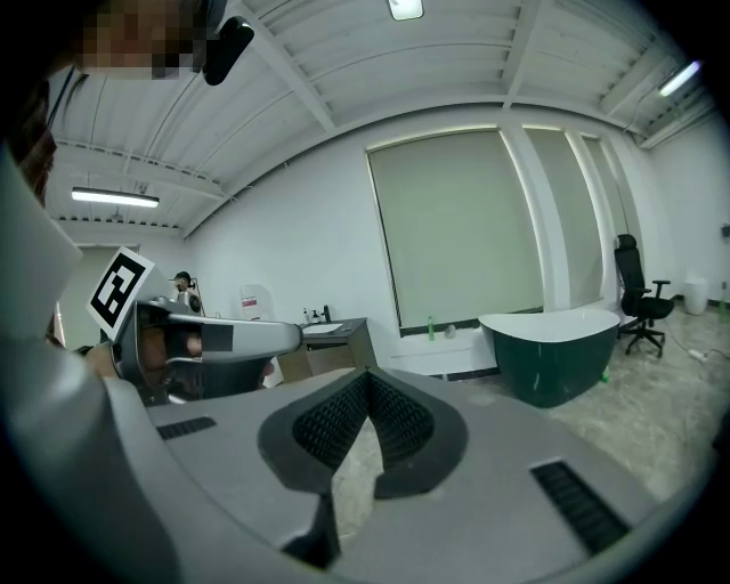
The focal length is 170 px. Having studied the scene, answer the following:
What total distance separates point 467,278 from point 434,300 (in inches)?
15.84

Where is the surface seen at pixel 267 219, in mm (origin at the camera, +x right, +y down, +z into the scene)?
(-1291, -888, 2002)

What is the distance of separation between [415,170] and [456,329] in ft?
5.798

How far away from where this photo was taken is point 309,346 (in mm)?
1374

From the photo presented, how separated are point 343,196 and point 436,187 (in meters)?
0.967

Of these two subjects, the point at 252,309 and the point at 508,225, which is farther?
the point at 252,309

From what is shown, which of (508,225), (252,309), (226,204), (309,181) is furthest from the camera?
(226,204)

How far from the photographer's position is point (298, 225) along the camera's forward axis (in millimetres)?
1860

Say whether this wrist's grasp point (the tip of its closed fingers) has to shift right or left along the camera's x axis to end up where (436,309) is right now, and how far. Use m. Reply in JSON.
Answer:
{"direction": "right", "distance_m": 0.745}

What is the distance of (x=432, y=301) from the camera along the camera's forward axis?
5.569ft

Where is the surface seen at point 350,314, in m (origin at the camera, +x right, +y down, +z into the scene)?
(-0.151, 0.288, 1.768)

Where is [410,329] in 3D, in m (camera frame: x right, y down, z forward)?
(0.490, 0.464, 1.809)

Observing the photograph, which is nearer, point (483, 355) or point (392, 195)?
point (483, 355)

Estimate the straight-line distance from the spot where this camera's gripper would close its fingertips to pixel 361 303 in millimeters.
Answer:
1619

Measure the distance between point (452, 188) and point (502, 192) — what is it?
54.7cm

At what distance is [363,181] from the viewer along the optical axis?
62.53 inches

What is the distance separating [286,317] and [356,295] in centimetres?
100.3

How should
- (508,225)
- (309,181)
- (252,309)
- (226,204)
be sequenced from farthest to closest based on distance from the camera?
(226,204) > (252,309) > (309,181) > (508,225)

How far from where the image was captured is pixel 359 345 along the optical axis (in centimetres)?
143.0

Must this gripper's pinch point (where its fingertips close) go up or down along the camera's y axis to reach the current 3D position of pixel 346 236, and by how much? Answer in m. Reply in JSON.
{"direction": "up", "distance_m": 0.564}

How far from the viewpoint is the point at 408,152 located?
1.579m

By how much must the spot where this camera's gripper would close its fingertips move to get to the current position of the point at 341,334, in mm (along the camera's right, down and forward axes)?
(-179, 326, 1208)

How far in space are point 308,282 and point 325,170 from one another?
4.241ft

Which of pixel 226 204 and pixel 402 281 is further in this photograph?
pixel 226 204

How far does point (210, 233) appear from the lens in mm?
2490

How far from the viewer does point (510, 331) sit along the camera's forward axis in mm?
1231

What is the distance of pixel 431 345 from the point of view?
5.133 feet
